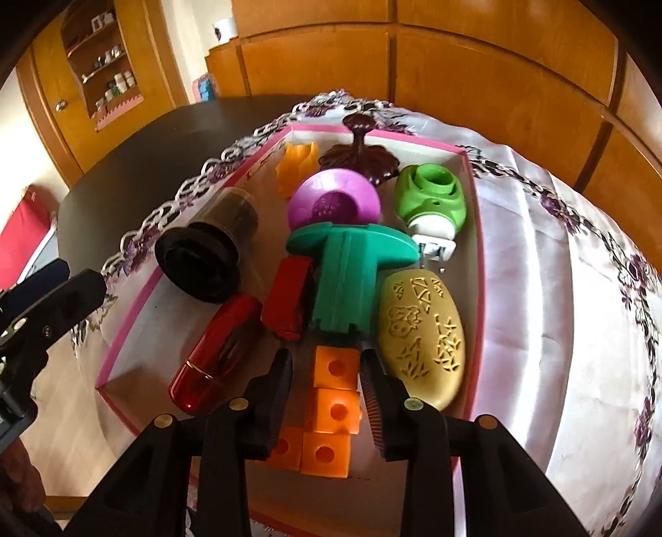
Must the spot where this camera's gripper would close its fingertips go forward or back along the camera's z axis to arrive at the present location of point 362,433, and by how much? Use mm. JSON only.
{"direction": "back", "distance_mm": 19}

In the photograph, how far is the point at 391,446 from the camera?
2.48 inches

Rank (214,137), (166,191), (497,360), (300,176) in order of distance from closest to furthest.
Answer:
1. (497,360)
2. (300,176)
3. (166,191)
4. (214,137)

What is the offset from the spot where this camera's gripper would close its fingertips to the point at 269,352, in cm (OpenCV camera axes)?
(-3.2, -0.1, 0.8)

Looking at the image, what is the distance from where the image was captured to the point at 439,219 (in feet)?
0.455

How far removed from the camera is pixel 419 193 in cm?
14.6

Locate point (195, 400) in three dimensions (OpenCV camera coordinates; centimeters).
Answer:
(-6.5, 5.6, 10.7)

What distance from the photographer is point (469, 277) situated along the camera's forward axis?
0.436ft

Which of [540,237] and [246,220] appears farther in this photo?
[540,237]

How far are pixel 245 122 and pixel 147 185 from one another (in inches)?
7.53

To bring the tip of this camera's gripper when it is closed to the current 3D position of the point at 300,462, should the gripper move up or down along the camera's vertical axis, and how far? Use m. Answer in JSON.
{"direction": "down", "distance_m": 0.037}

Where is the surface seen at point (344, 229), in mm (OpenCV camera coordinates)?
(9, -30, 128)

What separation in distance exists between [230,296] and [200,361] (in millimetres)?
40

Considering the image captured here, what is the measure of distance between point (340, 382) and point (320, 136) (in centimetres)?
24.1

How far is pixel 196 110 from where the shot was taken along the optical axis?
48.6 centimetres

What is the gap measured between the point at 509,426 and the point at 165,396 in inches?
8.17

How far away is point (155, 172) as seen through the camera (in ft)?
0.970

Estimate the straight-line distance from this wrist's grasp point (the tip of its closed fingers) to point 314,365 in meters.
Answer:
0.025

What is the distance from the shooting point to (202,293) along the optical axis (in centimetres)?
14.7

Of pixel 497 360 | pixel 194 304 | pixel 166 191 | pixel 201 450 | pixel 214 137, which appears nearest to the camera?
pixel 201 450

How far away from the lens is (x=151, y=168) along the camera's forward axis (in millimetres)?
310

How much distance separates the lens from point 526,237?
6.85 inches

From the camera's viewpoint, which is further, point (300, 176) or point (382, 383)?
point (300, 176)

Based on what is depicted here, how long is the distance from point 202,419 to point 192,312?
0.100 meters

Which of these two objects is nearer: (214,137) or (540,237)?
(540,237)

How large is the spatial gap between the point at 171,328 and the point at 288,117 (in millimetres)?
339

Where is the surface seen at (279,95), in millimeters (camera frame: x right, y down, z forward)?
(-100, -424, 434)
